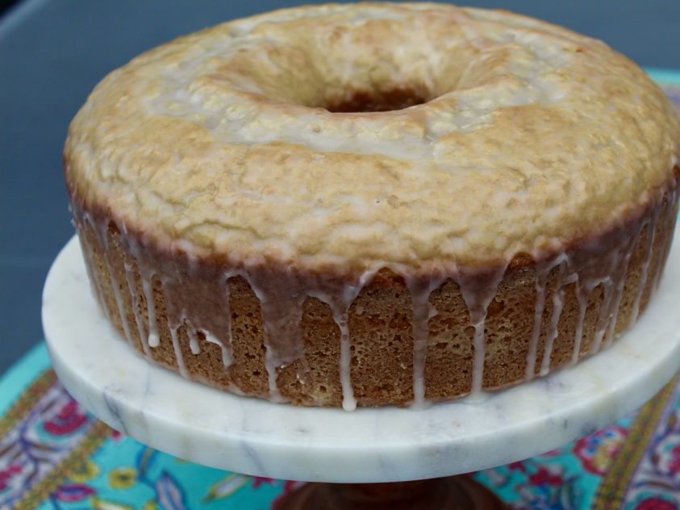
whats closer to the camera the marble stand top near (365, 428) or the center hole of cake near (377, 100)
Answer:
the marble stand top
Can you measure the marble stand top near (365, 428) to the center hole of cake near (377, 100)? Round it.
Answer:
Approximately 7 inches.
